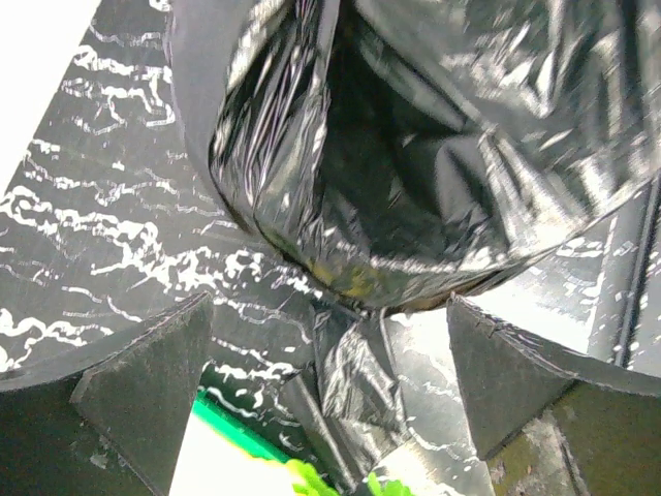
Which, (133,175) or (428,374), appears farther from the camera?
(133,175)

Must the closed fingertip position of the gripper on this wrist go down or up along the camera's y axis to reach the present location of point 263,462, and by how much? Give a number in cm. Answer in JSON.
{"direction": "down", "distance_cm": 16.2}

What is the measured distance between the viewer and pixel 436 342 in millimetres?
426

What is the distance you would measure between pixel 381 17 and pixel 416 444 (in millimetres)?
383

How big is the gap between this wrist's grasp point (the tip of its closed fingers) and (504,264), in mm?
77

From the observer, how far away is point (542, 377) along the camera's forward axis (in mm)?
81

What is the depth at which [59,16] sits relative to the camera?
1.801 feet

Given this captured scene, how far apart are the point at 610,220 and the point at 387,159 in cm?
35.7

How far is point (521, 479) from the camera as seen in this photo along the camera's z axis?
91 millimetres

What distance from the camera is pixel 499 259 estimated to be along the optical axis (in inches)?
6.52

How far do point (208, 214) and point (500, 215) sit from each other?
37.7 cm

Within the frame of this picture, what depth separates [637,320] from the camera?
0.414m

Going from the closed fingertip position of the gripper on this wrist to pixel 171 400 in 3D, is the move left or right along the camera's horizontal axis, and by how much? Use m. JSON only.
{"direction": "left", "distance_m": 0.043}

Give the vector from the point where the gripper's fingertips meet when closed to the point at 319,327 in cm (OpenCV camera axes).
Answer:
(-1.2, 6.2, 28.8)

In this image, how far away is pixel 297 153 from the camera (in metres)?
0.169

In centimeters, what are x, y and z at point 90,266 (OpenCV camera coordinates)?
(-28.7, 1.7, 47.4)

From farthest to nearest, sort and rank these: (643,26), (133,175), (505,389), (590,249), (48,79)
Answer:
(48,79), (133,175), (590,249), (643,26), (505,389)

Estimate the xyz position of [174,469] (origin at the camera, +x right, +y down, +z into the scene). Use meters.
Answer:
(-0.046, 0.063, 0.116)

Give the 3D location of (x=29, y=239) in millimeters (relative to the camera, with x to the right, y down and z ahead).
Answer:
(-370, -15, 487)

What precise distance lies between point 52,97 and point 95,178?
13.7 cm

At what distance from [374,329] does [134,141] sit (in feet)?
1.228

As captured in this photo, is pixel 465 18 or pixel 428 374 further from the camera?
pixel 428 374

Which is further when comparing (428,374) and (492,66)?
(428,374)

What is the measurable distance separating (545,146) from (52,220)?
0.539 m

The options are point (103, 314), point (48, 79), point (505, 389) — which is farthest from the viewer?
point (48, 79)

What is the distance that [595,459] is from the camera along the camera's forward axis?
0.066 m

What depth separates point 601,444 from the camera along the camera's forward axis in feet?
0.210
